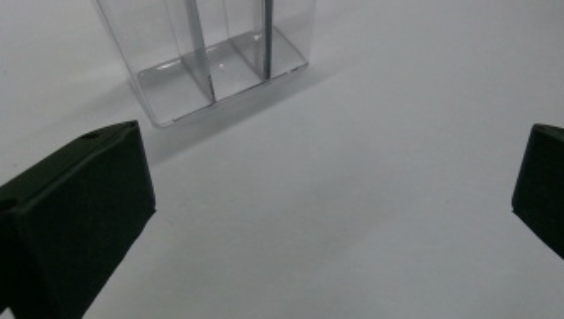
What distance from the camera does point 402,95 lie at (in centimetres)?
27.5

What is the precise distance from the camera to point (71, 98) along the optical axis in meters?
0.269

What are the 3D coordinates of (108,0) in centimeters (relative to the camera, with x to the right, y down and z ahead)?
(-7.8, -7.2, 17.5)

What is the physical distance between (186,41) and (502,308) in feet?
0.755

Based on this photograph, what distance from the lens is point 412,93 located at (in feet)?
0.906

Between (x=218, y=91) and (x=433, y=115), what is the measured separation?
156mm

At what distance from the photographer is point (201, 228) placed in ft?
0.706

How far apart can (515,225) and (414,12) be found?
0.701ft

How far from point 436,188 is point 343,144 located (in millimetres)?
68

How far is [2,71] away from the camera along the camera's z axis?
282 millimetres

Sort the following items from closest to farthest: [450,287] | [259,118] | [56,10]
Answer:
[450,287] < [259,118] < [56,10]

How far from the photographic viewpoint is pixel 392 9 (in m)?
0.334

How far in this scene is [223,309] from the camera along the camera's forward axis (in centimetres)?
19.0

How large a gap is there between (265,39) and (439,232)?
164 millimetres

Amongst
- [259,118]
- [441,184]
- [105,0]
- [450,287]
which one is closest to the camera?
[105,0]

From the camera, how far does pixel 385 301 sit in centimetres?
19.2

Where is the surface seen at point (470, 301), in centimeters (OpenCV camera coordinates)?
(10.4, 7.8, 19.1)

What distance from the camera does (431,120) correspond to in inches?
10.30

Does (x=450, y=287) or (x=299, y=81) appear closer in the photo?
(x=450, y=287)

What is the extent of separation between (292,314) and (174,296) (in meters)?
0.062

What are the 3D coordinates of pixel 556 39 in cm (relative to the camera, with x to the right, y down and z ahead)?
(25.0, -11.0, 31.4)

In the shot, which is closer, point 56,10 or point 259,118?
point 259,118

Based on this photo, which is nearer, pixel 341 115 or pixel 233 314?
pixel 233 314
